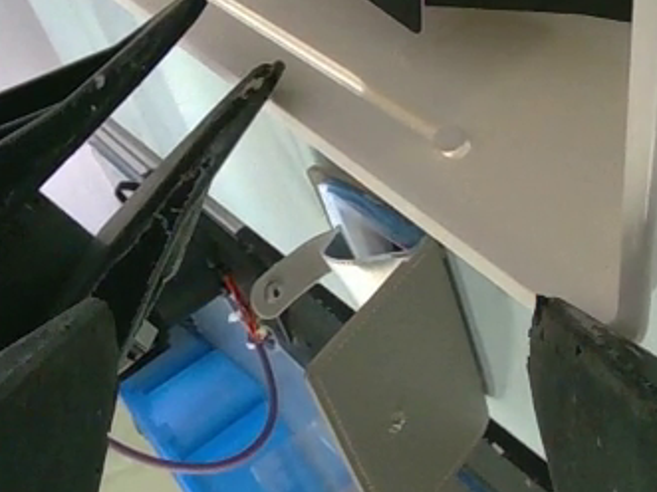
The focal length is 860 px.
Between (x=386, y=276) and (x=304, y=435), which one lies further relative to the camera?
(x=304, y=435)

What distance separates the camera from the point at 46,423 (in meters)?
0.111

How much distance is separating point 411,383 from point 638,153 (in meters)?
0.226

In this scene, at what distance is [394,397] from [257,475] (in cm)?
57.1

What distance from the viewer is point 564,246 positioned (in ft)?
0.504

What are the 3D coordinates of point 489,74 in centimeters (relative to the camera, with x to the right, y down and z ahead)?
(3.6, -3.8, 18.9)

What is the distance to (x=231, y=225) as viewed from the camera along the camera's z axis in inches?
23.18

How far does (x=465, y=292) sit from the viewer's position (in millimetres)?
332

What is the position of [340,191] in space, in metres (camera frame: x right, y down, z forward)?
(0.005, -0.023, 0.355)

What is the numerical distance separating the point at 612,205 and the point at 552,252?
0.015 m

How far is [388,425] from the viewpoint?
32.4cm

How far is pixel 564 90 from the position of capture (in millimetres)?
181

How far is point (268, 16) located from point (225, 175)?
0.314 meters

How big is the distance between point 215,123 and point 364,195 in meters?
0.160

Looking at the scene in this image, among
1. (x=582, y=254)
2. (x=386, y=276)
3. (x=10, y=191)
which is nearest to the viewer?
(x=582, y=254)

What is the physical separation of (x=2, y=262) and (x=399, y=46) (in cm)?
11.0

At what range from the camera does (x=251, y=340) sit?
70.2 centimetres

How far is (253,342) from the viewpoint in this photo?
696mm

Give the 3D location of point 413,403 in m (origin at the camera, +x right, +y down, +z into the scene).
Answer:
(0.033, 0.060, 0.329)

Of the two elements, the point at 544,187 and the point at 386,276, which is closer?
the point at 544,187

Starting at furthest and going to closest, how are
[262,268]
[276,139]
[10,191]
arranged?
[262,268] → [276,139] → [10,191]

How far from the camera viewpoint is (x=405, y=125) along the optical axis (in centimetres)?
18.5

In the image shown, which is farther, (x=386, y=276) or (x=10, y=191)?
(x=386, y=276)
